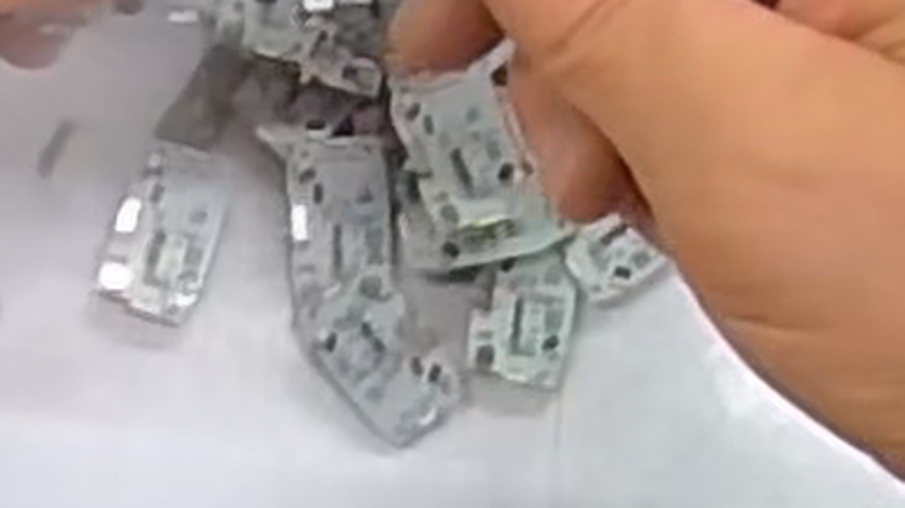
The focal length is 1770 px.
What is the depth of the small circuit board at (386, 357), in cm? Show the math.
Opposite edges: (303, 295), (409, 446)
Physical size ≈ 3.3 cm
Size in the image = √((409 - 303)² + (446 - 295)²) = 184 px
Distance = focal length × physical size / size in the image = 1770 × 3.3 / 184 = 31.7 cm
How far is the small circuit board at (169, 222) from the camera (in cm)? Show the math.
Opposite edges: (189, 146), (138, 316)
Physical size ≈ 3.1 cm
Size in the image = √((189 - 138)² + (316 - 146)²) = 177 px
Distance = focal length × physical size / size in the image = 1770 × 3.1 / 177 = 31.0 cm
